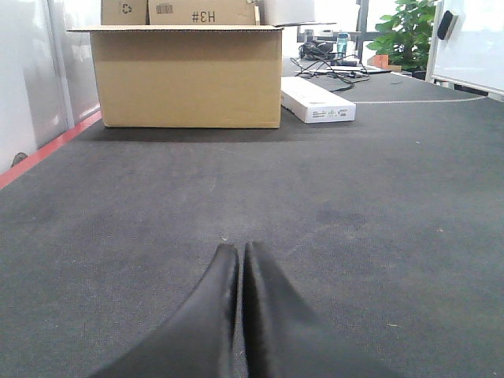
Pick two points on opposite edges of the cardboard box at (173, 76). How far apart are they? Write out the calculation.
Real size ≈ 44.4 cm
Edge pixels: (96, 76), (279, 77)
Size in pixels = √((279 - 96)² + (77 - 76)²) = 183 px
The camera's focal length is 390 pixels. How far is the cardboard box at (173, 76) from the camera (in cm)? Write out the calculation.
Depth = focal length · real size / size in pixels = 390 · 44.4 / 183 = 94.6 cm
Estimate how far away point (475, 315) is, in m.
0.360
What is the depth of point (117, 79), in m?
0.957
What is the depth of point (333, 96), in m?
1.163
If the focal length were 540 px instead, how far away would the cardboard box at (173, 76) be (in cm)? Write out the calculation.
Depth = focal length · real size / size in pixels = 540 · 44.4 / 183 = 131.0 cm
